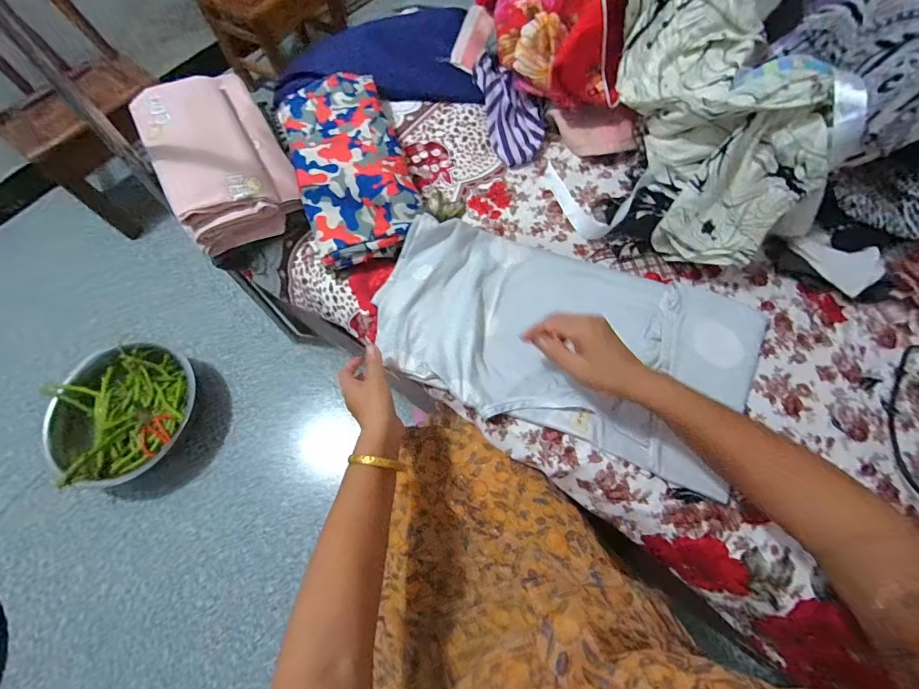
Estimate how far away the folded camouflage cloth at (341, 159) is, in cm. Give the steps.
Endpoints: (318, 80), (383, 257)
Physical span ≈ 27.7 cm
Span in pixels = √((383 - 318)² + (257 - 80)²) = 189 px
Focal length ≈ 400 px
Distance = focal length × physical span / span in pixels = 400 × 27.7 / 189 = 58.6 cm
